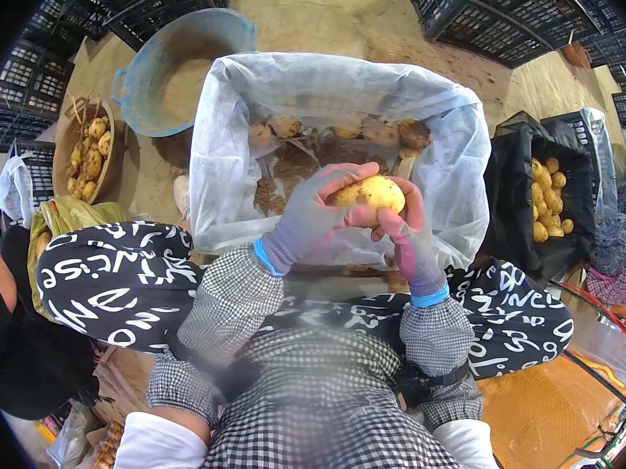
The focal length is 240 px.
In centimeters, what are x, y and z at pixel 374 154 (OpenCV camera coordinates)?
(15.9, -21.0, 59.1)

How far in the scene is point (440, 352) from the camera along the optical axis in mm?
274

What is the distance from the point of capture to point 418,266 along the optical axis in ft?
0.917

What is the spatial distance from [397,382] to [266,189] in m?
0.519

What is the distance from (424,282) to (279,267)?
187 millimetres

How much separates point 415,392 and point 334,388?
0.144 metres

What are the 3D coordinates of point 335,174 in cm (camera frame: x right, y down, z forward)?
(2.6, -6.9, 27.1)

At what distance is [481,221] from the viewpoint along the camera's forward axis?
360mm

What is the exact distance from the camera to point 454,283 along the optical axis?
0.448m

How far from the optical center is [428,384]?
28.2cm

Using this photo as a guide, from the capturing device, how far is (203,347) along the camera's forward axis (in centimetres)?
24.8

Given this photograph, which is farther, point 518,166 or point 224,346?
point 518,166

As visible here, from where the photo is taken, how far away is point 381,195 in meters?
0.267

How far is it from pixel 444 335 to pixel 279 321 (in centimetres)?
24.0

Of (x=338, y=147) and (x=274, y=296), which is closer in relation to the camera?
(x=274, y=296)

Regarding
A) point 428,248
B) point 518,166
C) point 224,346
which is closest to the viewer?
point 224,346

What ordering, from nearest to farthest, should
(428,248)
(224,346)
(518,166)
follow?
(224,346), (428,248), (518,166)

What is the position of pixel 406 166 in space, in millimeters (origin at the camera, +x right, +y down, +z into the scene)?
(131, -98, 315)

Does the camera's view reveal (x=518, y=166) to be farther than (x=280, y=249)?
Yes

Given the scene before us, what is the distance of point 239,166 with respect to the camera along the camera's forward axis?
1.343 ft

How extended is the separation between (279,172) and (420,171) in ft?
1.126

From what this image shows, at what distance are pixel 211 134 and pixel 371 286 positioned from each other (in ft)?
1.368

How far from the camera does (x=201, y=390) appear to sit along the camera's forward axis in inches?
8.43
